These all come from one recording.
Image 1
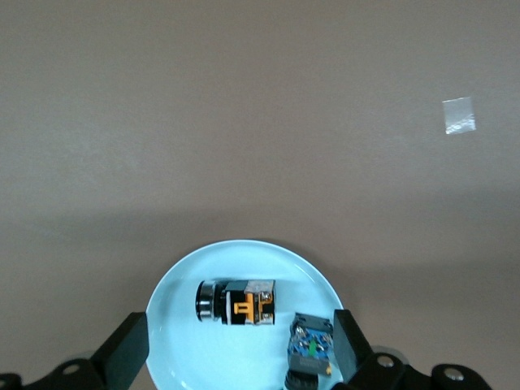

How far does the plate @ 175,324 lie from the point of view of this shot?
11.6 in.
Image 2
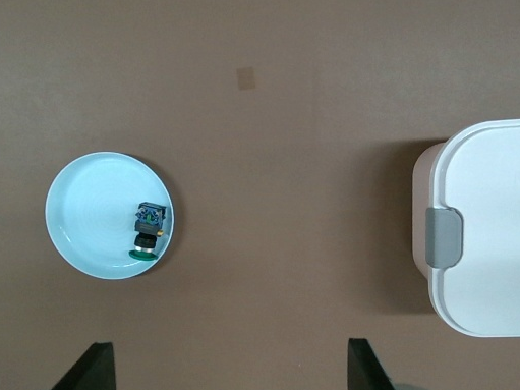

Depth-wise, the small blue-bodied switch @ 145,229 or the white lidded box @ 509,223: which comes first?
The white lidded box.
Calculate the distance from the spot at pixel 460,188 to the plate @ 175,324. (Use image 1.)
11.3 in.
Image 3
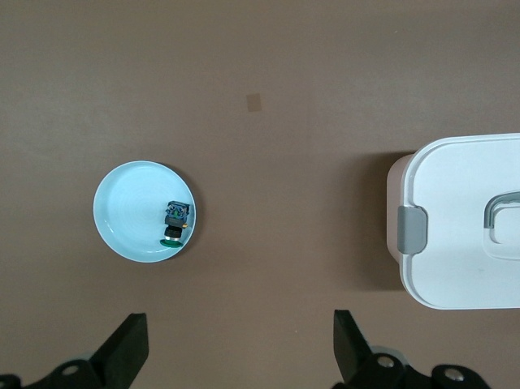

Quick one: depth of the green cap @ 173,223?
21.6 in.
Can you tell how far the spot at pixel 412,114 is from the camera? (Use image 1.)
10.8 in.
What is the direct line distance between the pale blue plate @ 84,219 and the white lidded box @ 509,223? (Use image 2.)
21.4 in.
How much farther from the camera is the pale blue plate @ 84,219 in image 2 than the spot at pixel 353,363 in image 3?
18.0 in.
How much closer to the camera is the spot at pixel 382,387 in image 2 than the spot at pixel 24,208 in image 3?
18.4 in.
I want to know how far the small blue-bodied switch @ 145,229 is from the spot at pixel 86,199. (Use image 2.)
4.1 in.
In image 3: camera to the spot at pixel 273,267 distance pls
23.1 in.
